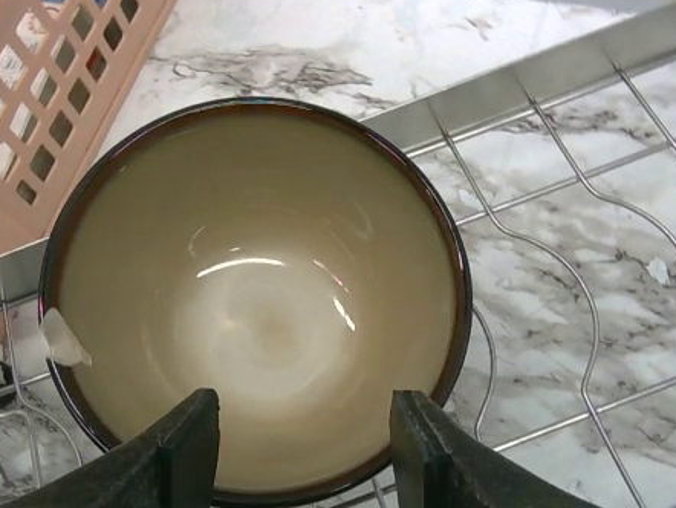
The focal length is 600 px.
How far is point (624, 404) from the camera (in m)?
0.22
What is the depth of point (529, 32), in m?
0.31
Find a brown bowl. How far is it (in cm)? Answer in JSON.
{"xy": [254, 251], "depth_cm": 19.8}
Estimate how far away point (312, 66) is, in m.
0.32
